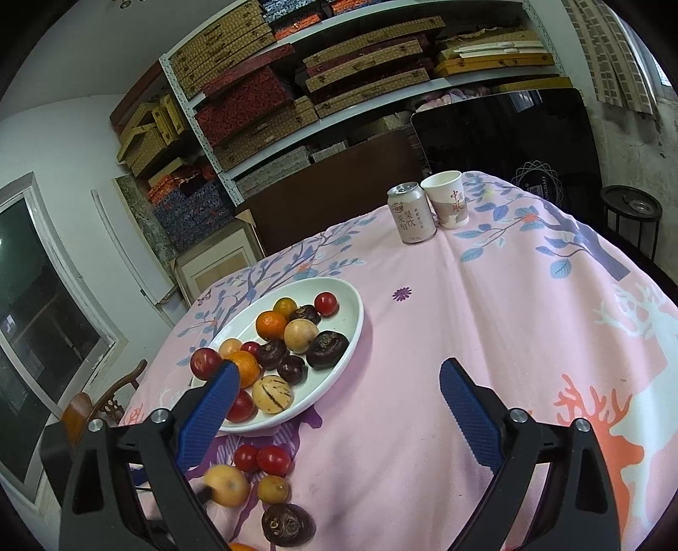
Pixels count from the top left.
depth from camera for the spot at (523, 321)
About 19.4 cm.
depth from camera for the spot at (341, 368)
About 22.9 cm.
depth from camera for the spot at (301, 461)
About 19.4 cm.
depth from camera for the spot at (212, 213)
About 131.5 cm.
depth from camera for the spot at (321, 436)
About 21.0 cm.
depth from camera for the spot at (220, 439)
About 24.8 cm.
